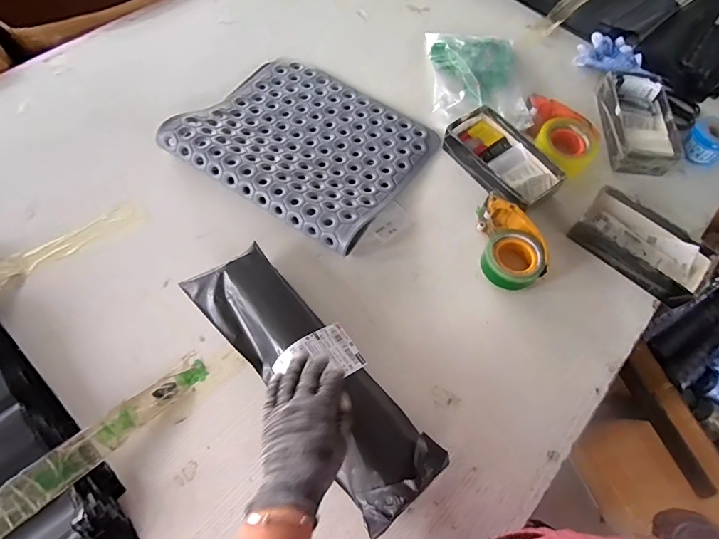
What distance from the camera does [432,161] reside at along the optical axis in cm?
77.5

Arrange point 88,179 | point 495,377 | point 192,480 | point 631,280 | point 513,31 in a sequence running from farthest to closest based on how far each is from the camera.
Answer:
point 513,31 → point 88,179 → point 631,280 → point 495,377 → point 192,480

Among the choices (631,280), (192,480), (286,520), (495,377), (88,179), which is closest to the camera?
(286,520)

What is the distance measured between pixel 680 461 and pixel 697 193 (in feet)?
1.70

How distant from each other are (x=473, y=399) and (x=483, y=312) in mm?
138

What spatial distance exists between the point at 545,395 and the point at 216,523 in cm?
48.1

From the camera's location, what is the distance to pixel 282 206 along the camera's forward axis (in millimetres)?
669

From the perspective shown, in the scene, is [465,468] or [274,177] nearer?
[465,468]

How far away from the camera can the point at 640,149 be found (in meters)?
0.73

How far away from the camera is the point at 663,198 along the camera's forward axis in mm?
773

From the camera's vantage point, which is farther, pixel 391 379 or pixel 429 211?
pixel 429 211

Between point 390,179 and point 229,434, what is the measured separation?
49.3 centimetres

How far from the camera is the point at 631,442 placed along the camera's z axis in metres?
0.92

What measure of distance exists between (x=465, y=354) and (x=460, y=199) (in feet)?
0.97

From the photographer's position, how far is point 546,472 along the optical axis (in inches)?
20.75

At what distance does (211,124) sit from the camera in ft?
2.52

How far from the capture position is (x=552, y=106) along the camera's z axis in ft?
2.60

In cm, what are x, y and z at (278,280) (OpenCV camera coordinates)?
(-11.9, 1.8, 60.8)

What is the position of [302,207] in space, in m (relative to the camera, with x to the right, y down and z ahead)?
(-0.090, -0.100, 0.661)

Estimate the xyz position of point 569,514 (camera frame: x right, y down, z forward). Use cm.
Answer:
(63.7, 74.1, 114.3)

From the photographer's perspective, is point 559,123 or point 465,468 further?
point 559,123

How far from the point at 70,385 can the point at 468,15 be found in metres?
1.12

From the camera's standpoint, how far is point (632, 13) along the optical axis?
97.0 cm
